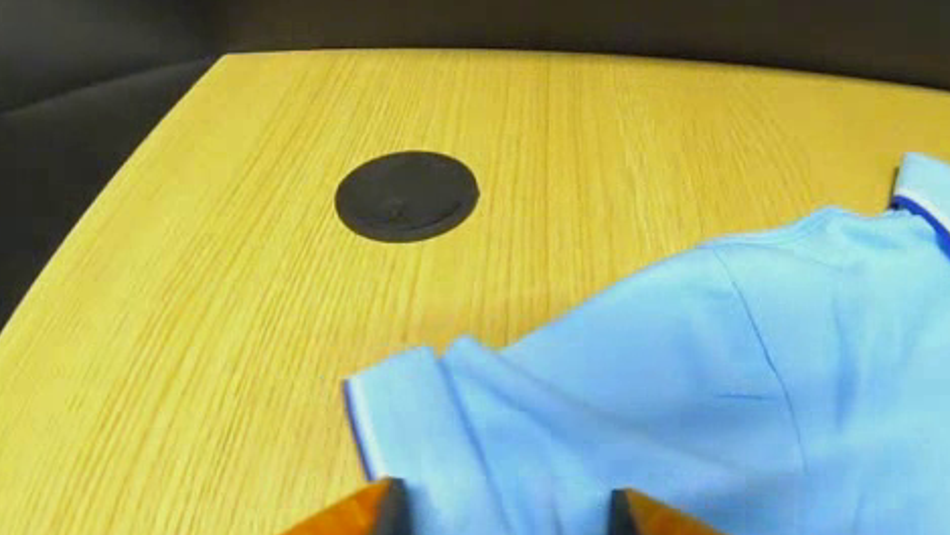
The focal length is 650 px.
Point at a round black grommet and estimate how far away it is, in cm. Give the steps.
Position in the image: (406, 197)
Edges: (335, 206), (476, 188)
Apparent size = sqrt((476 - 335)**2 + (206 - 188)**2) = 142 px
Real size ~ 5.6 cm
Depth = focal length * real size / apparent size = 650 * 5.6 / 142 = 25.6 cm
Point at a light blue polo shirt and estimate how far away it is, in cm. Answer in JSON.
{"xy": [944, 456], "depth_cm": 15.4}
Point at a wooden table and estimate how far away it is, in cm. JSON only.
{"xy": [175, 315], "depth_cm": 20.3}
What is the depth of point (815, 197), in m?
0.245
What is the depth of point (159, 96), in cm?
33.1
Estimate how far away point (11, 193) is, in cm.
32.4
